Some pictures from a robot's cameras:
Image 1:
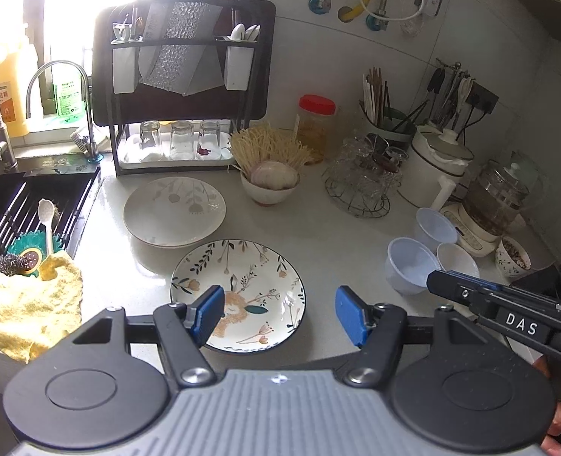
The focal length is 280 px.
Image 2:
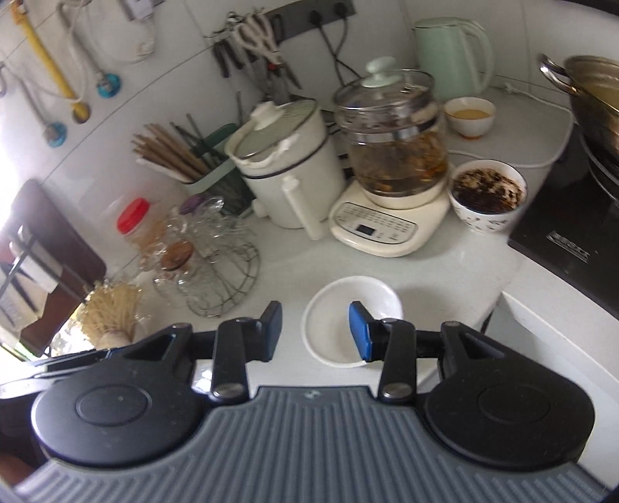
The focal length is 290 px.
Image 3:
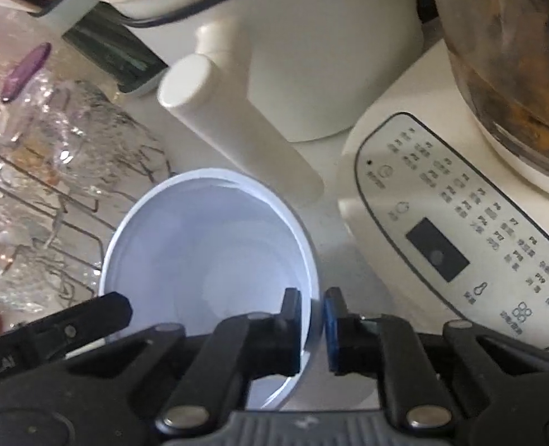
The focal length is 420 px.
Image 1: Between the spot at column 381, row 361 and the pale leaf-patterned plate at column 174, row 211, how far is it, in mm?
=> ~502 millimeters
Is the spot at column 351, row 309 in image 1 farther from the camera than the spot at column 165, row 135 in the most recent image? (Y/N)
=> N
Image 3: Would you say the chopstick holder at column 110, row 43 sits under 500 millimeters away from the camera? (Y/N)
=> Y
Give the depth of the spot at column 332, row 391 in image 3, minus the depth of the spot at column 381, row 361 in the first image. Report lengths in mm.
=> 142 millimeters
